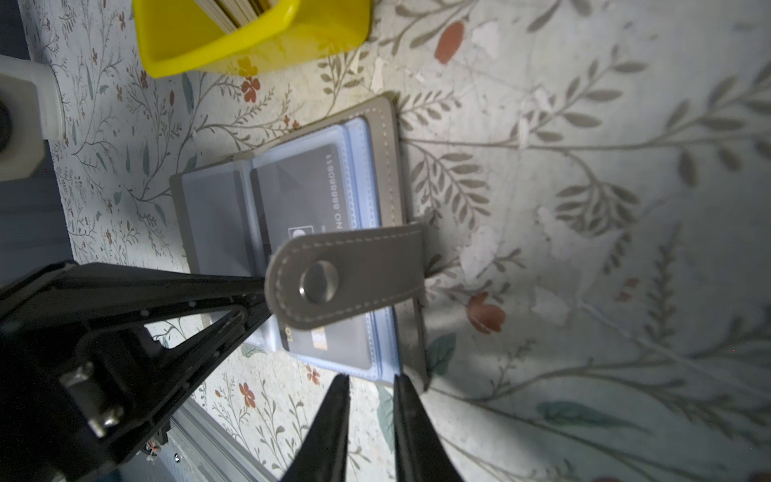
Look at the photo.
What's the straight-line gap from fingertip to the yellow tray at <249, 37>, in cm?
11 cm

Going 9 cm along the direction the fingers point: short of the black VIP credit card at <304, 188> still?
no

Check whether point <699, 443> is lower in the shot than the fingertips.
yes

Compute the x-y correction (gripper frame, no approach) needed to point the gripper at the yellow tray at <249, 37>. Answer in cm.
3 cm to the left; 10 cm up

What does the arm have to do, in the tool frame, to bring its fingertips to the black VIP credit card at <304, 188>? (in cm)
3 cm to the left; 5 cm up; 5 cm forward

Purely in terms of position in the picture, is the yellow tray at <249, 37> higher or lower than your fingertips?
higher

